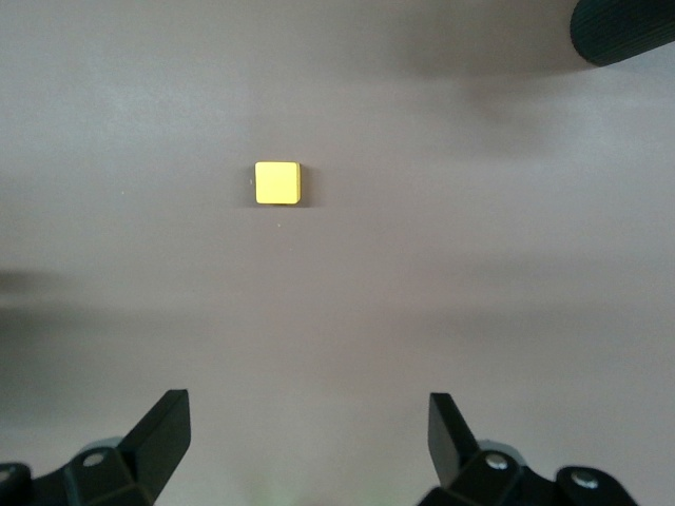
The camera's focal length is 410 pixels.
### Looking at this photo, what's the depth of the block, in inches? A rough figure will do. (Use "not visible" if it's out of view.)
20 inches

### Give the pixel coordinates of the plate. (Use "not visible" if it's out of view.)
not visible

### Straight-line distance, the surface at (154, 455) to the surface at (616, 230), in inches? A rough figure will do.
25 inches

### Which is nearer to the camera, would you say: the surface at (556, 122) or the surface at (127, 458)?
the surface at (127, 458)

